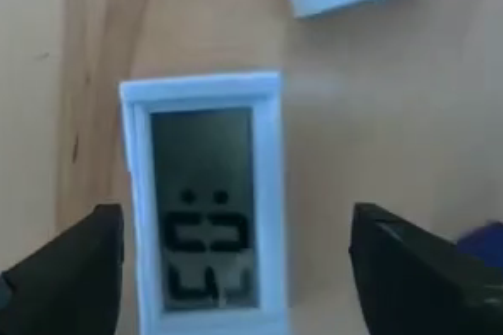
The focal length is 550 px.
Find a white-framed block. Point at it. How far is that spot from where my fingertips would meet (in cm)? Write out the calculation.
Where the fingertips would meet: at (241, 225), depth ≈ 11.0 cm
White-framed block: at (203, 126), depth ≈ 11.8 cm
Forward = object depth - fingertip depth = 11.8 - 11.0 = 0.8 cm
Right of the fingertips ≈ -0.7 cm
Down from the fingertips ≈ -2.0 cm
Total distance = √(forward² + right² + down²) = √(0.8² + (-0.7)² + (-2.0)²) = 2.3 cm
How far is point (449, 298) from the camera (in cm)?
7.2
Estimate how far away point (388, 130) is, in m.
0.132
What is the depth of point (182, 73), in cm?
12.9
